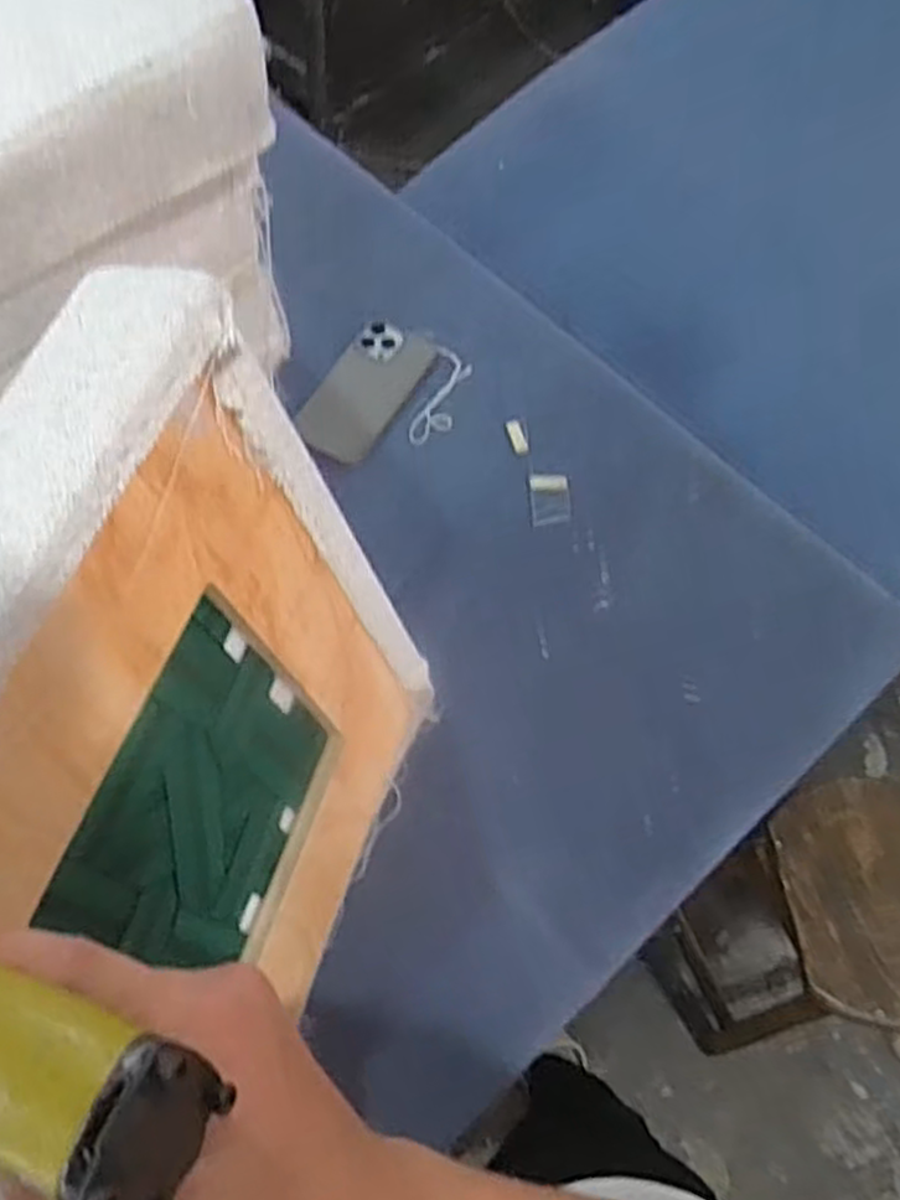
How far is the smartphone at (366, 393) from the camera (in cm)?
89.4
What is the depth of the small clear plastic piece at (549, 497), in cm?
84.3
